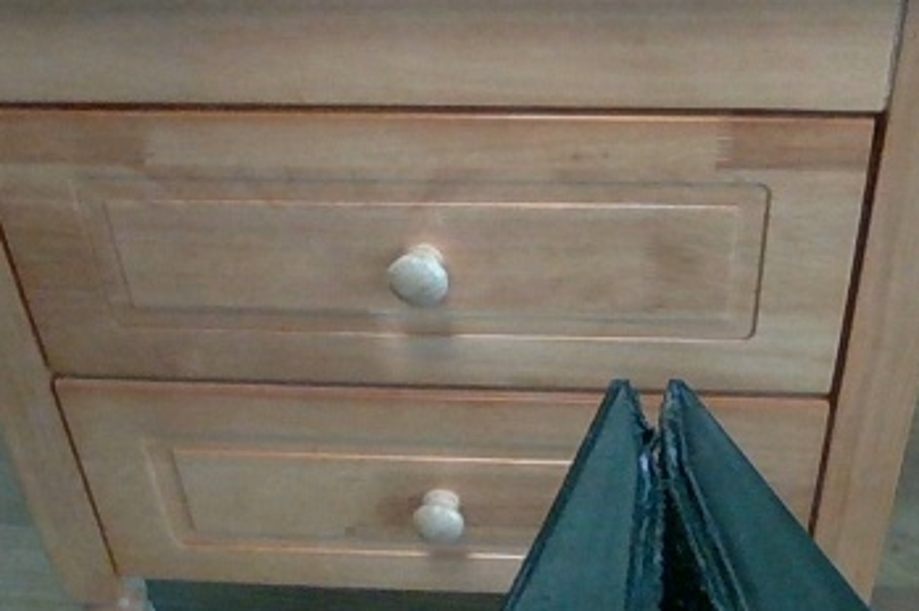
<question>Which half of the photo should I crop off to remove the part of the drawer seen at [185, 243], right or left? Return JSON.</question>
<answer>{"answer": "left"}</answer>
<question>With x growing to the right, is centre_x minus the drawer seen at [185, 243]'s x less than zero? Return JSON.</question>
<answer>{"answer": "no"}</answer>
